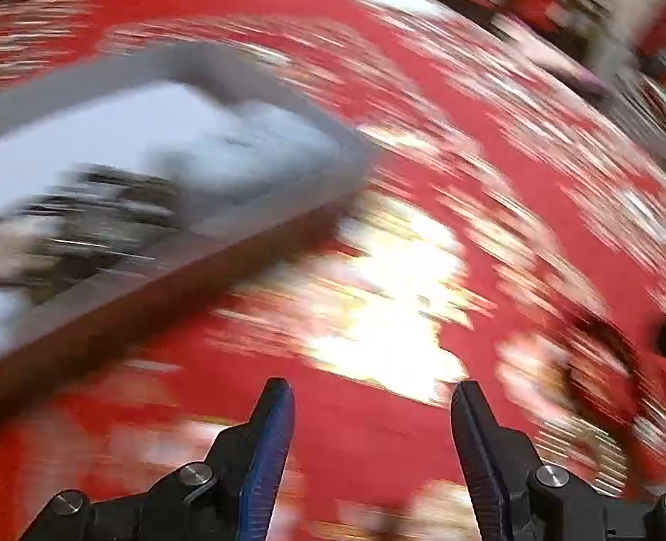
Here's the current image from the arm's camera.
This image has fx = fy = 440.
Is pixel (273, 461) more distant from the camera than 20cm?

no

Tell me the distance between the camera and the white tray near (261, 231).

around 18.3cm

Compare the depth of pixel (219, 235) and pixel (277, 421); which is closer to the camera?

pixel (277, 421)

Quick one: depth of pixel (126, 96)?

around 29.3cm

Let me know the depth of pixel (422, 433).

around 15.9cm

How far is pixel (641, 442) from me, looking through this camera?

around 16.6cm

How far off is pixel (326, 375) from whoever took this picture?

around 17.1cm

